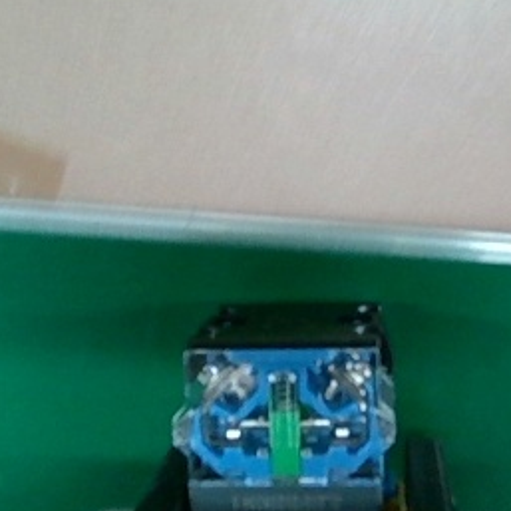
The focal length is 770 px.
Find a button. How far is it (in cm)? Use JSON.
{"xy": [289, 446], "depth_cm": 12.8}
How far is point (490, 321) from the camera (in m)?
0.162
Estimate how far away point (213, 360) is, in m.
0.130
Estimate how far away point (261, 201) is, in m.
0.227
